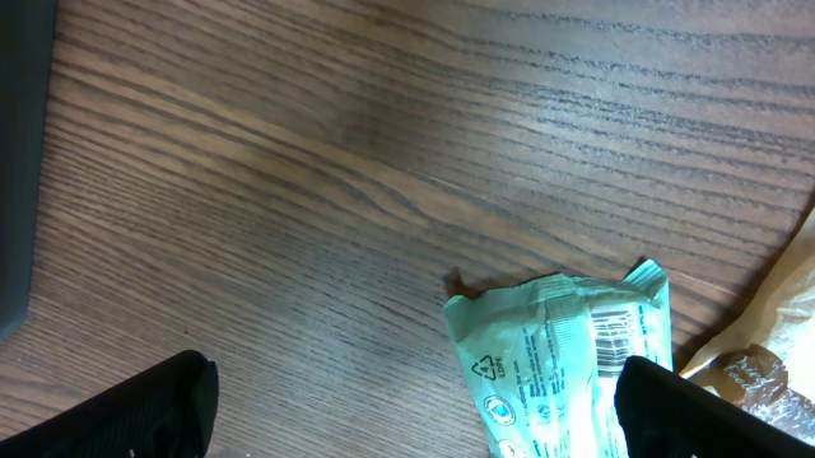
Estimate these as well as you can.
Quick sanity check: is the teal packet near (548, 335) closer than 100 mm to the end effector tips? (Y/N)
Y

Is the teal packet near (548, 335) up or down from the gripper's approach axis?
down

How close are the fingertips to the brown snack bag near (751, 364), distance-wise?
~131 mm

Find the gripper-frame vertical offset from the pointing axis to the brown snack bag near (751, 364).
down by 33 mm

